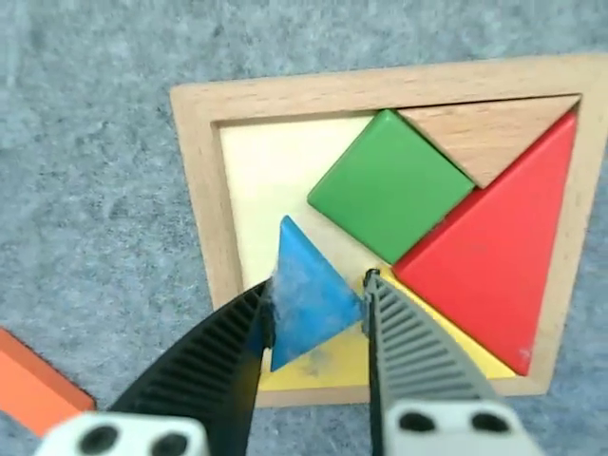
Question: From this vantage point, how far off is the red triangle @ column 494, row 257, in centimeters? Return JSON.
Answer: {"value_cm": 13.4}

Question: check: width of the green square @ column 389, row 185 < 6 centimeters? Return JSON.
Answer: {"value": true}

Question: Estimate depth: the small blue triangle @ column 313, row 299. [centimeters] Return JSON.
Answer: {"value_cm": 11.5}

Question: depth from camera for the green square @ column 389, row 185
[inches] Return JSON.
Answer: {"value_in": 4.9}

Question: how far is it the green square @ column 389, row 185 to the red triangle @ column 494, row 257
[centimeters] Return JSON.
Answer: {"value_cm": 4.1}

